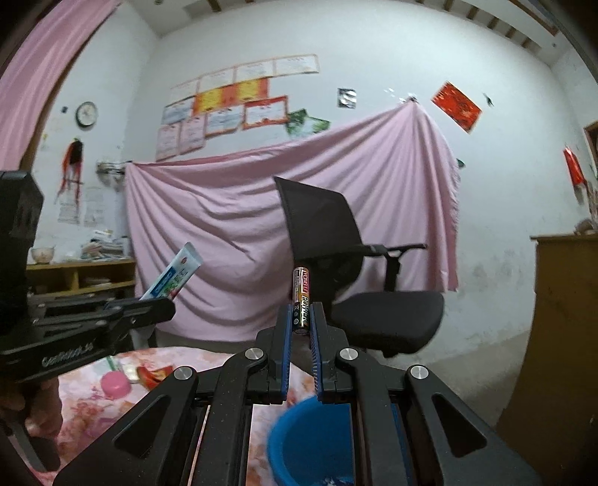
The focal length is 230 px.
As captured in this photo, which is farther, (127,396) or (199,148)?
(199,148)

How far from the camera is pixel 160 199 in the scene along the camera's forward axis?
1171 millimetres

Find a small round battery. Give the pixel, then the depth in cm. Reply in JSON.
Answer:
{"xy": [301, 303], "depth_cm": 12.6}

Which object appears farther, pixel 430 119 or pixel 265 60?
pixel 265 60

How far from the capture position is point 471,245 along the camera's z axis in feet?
3.351

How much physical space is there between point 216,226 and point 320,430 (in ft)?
3.390

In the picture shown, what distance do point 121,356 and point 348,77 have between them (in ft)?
5.471

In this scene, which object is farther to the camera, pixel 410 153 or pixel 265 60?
pixel 265 60

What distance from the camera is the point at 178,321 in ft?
3.649

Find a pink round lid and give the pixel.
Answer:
(115, 385)

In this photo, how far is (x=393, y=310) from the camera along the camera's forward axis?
0.638m

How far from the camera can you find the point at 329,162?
1.095 meters

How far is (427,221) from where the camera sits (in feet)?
3.340

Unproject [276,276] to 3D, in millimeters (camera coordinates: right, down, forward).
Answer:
(-100, 127, 1094)

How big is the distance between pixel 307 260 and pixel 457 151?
1.195 metres

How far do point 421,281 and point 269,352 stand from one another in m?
1.149

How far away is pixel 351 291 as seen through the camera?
3.483 feet

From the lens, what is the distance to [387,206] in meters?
1.062

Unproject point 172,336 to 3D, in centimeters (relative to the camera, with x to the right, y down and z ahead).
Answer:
(-79.1, 55.3, 122.7)
